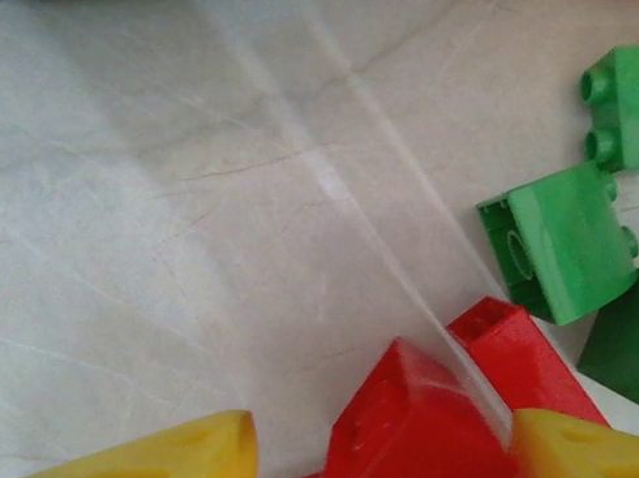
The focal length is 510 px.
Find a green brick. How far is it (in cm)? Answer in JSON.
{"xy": [564, 252], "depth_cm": 11.2}
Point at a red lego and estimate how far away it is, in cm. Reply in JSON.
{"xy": [497, 332], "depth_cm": 11.7}
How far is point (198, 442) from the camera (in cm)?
7.7
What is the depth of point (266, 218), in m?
0.141
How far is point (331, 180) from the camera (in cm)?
14.1
